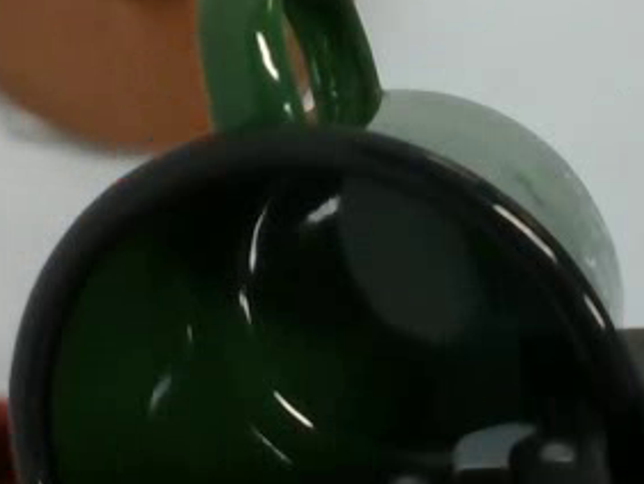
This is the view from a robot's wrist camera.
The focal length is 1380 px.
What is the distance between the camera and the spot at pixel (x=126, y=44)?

48.4 centimetres

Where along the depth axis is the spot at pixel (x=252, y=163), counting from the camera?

18.3 centimetres

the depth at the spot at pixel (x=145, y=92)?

47.7 centimetres

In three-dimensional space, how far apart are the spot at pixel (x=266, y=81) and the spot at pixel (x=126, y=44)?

29.3 centimetres

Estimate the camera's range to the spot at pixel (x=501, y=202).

17.8 centimetres

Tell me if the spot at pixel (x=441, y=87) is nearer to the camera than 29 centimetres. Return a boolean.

false

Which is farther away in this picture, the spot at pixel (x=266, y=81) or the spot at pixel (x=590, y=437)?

the spot at pixel (x=266, y=81)

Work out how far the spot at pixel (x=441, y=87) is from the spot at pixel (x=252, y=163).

31.0 centimetres

